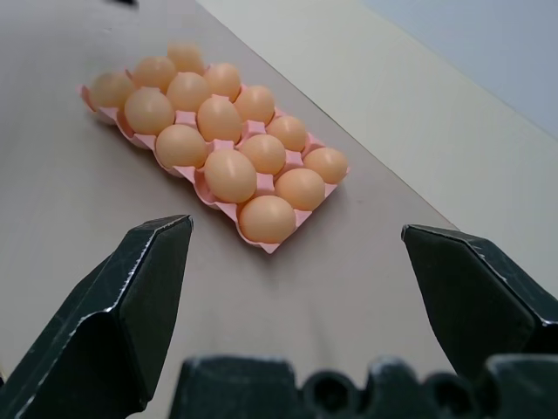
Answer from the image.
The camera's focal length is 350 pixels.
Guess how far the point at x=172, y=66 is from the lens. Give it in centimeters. roughly 33.7 cm
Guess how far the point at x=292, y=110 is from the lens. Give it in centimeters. roughly 42.1 cm
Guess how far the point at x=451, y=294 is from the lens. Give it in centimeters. roughly 7.9 cm
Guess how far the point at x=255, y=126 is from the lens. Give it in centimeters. roughly 32.8 cm
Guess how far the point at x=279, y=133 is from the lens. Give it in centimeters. roughly 32.0 cm
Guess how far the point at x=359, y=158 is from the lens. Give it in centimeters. roughly 39.6 cm
